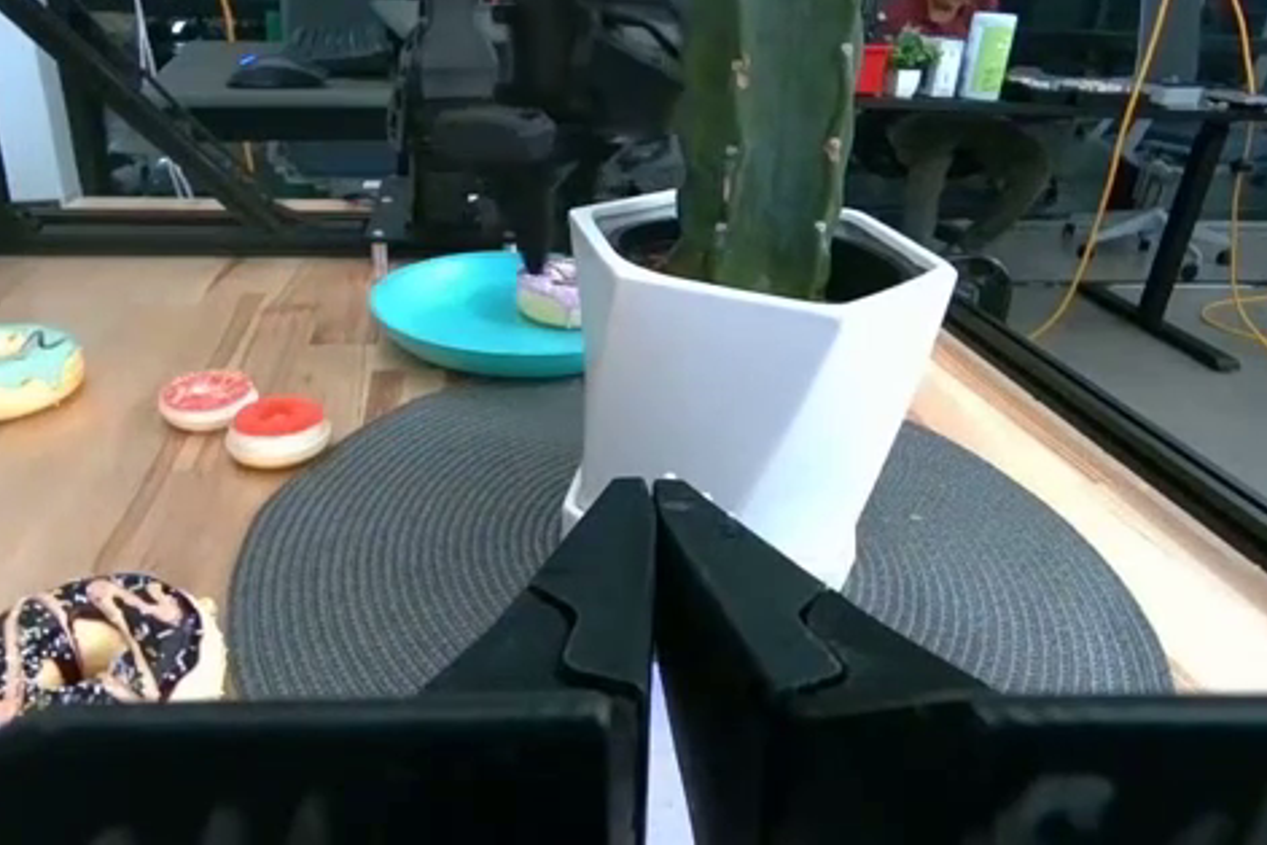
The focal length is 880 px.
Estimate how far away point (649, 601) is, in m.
0.074
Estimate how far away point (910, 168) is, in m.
2.546
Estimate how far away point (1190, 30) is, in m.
2.481
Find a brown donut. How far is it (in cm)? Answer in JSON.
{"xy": [108, 641], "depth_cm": 28.4}
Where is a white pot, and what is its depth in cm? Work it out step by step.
Pixel: (749, 386)
Edge pixels: (585, 343), (905, 412)
Size in pixels = √((905 - 585)² + (412 - 343)²) = 327 px
Real size ≈ 11.9 cm
Depth = focal length × real size / size in pixels = 880 × 11.9 / 327 = 32.0 cm
